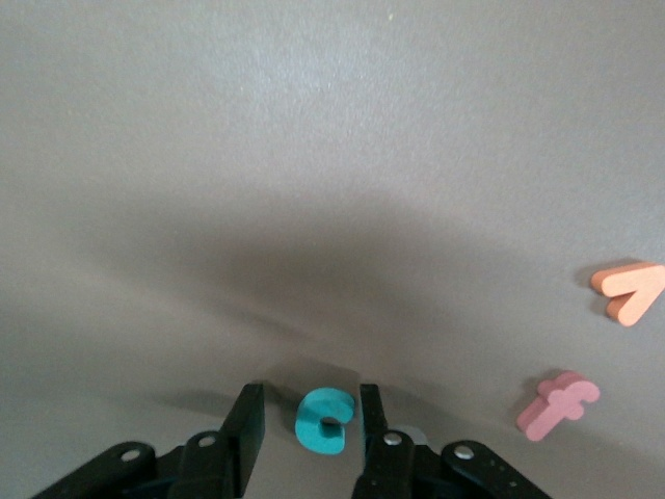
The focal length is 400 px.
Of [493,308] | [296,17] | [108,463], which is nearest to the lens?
[108,463]

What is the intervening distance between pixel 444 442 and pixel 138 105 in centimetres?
17.4

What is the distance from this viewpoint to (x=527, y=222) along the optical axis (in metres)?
0.15

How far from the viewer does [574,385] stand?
0.15 m

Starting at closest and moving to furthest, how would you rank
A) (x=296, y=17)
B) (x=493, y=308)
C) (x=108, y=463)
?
(x=108, y=463), (x=296, y=17), (x=493, y=308)

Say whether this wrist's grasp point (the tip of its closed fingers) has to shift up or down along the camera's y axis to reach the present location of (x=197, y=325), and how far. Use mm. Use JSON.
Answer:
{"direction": "up", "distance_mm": 35}

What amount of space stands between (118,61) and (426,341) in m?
0.15

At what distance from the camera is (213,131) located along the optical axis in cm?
13.9

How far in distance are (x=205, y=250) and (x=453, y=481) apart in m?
0.11

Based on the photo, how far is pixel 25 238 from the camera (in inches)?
5.70

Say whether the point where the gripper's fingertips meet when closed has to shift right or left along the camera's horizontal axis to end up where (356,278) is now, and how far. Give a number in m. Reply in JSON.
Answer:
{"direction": "right", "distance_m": 0.018}

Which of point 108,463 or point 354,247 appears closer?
point 108,463

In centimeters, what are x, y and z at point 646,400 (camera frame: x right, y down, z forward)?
(12.8, 6.1, 16.5)

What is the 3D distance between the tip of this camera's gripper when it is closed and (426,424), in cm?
4.8

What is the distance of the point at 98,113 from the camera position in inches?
5.37

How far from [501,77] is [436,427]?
13.6cm

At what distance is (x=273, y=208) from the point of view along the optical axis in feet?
0.47

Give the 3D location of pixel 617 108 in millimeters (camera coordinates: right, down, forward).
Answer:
(99, -51, 140)

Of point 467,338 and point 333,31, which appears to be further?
point 467,338

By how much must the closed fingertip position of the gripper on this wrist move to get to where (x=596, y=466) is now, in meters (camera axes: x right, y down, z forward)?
(0.122, 0.029, 0.007)

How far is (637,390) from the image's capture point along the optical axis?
0.16 meters

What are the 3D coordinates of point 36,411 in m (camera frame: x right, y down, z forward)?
(-0.119, 0.063, 0.159)

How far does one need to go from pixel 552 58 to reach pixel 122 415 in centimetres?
20.8

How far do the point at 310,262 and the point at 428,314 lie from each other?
0.163 ft

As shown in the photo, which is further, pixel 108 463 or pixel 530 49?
pixel 530 49

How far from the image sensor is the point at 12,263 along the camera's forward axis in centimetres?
14.6

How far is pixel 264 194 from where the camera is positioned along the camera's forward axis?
144 millimetres
